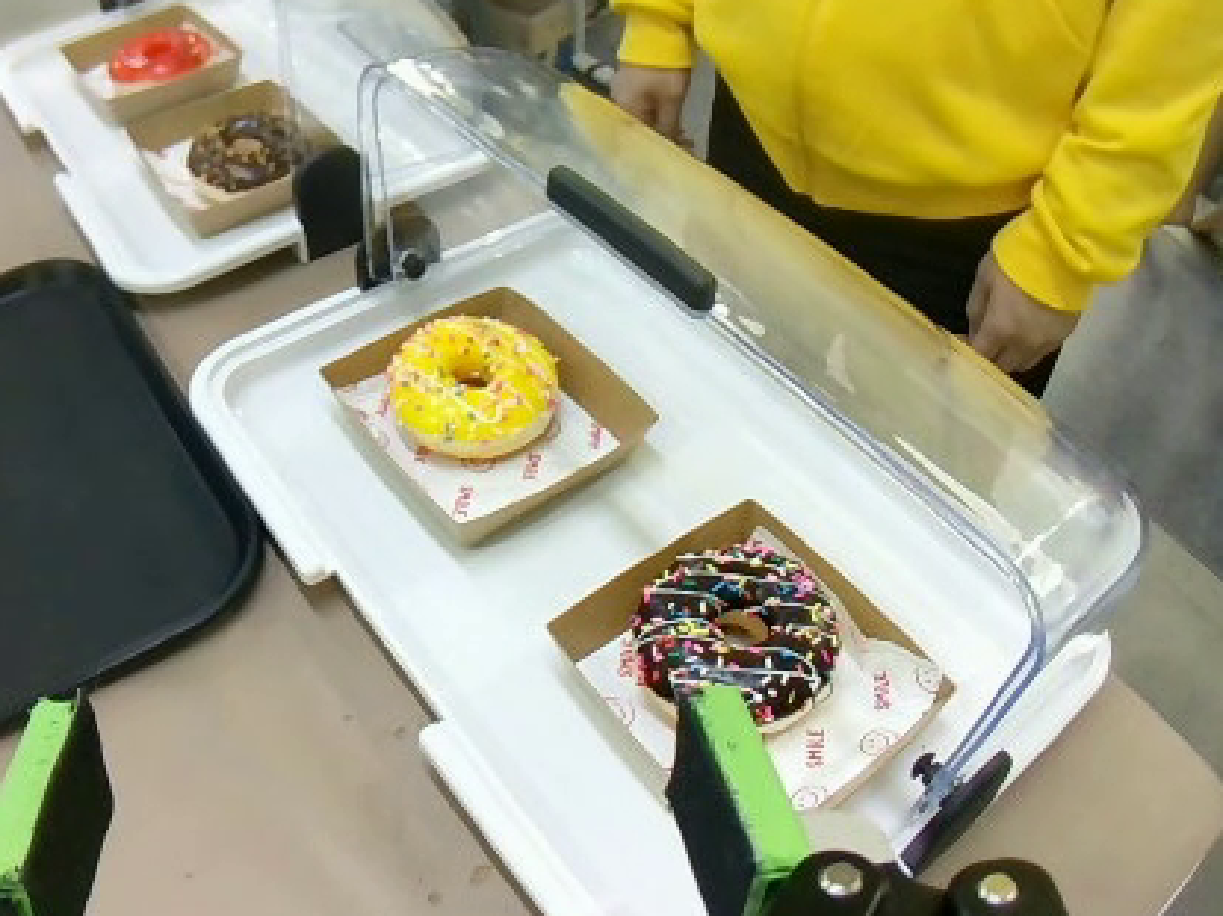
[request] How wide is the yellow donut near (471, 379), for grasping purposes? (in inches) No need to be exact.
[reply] 3
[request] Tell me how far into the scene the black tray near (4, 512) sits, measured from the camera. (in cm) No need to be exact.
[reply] 57
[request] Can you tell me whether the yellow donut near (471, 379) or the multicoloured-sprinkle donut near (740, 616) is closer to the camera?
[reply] multicoloured-sprinkle donut
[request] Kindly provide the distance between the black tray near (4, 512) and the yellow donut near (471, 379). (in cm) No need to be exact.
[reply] 27
